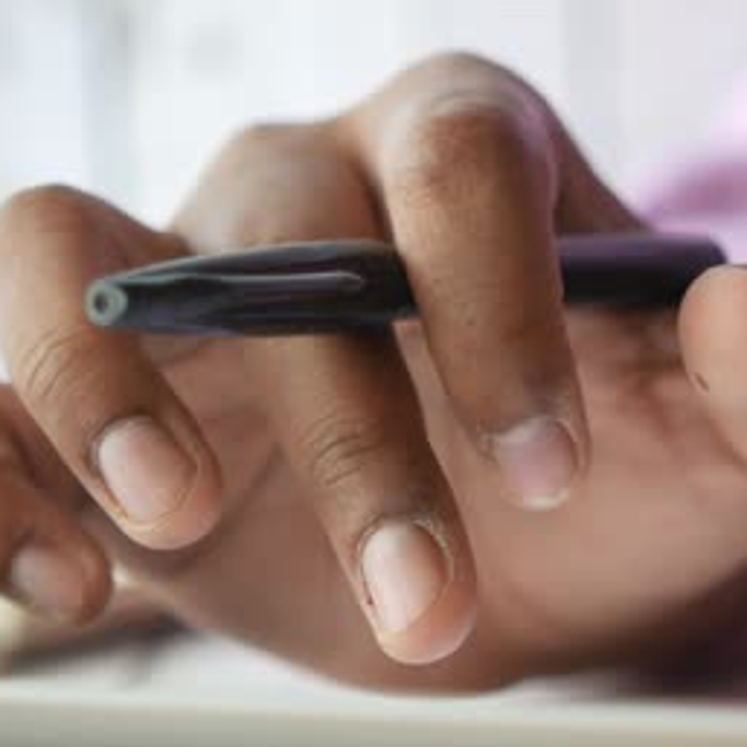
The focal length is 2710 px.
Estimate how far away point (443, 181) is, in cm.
43.4
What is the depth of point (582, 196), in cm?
48.9
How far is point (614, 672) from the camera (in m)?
0.536
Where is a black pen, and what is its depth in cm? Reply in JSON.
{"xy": [364, 286], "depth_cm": 41.1}
